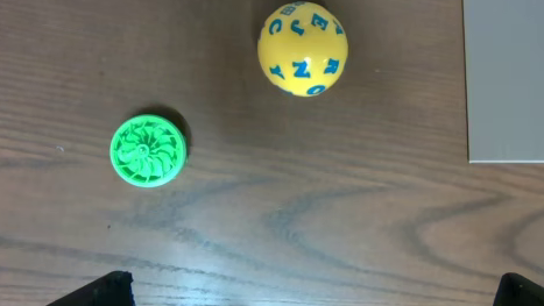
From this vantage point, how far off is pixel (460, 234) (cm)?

31.8cm from the camera.

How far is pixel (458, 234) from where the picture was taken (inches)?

12.5in.

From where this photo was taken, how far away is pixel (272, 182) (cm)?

About 30.8cm.

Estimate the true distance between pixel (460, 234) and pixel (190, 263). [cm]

They're about 23.1cm apart.

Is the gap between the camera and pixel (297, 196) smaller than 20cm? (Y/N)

N

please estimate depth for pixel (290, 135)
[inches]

Around 12.2in.

